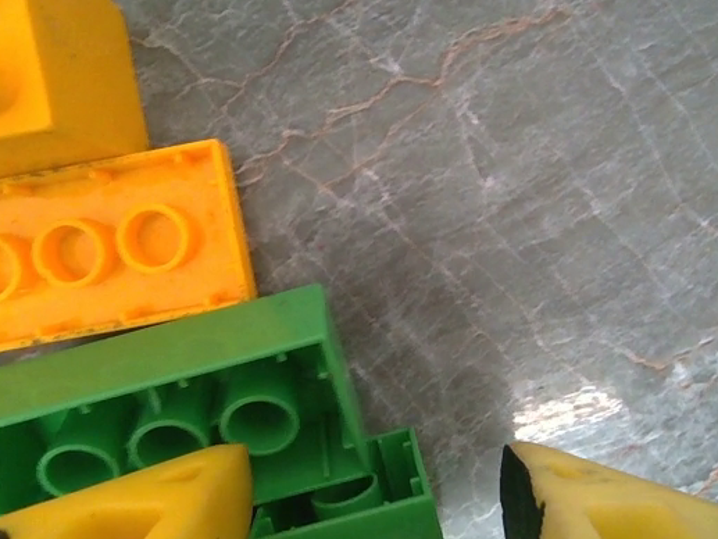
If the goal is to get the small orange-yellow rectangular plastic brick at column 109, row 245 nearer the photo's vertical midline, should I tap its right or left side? Left.
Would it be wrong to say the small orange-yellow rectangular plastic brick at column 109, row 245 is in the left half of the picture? No.
